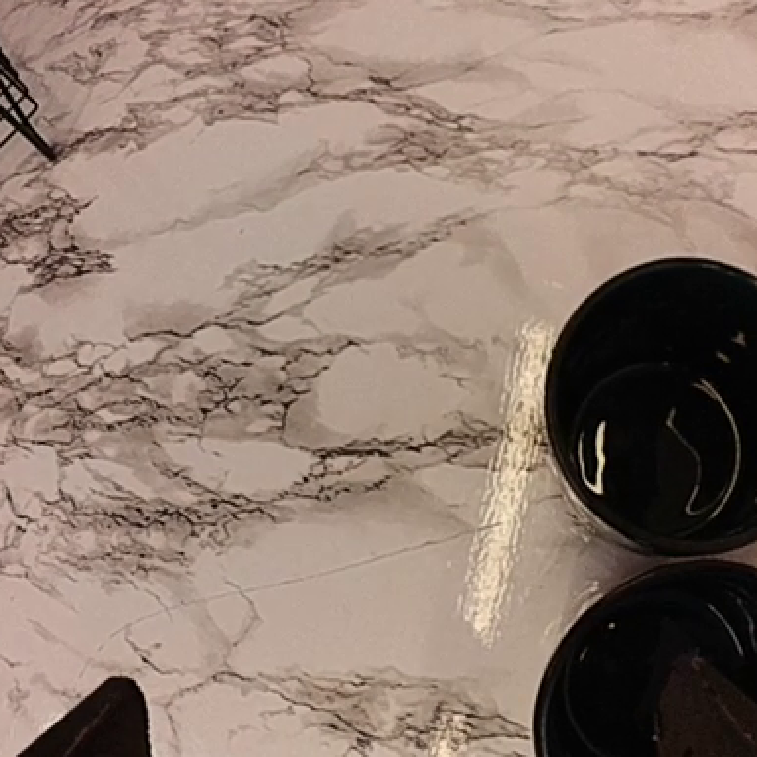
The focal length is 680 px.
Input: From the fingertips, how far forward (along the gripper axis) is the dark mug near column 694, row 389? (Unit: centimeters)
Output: Around 16.3 cm.
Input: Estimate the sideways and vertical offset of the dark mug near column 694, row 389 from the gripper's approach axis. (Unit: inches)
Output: 4.8 in to the right and 1.2 in down.
